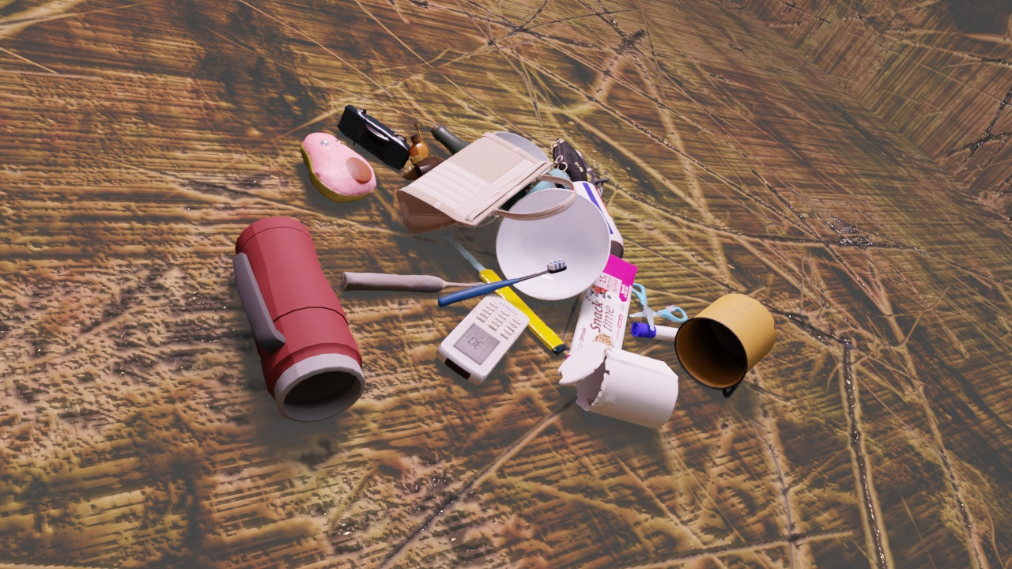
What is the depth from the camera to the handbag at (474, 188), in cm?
89.9
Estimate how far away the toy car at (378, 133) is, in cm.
99.8
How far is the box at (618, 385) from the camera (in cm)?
81.5
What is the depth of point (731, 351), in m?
0.903
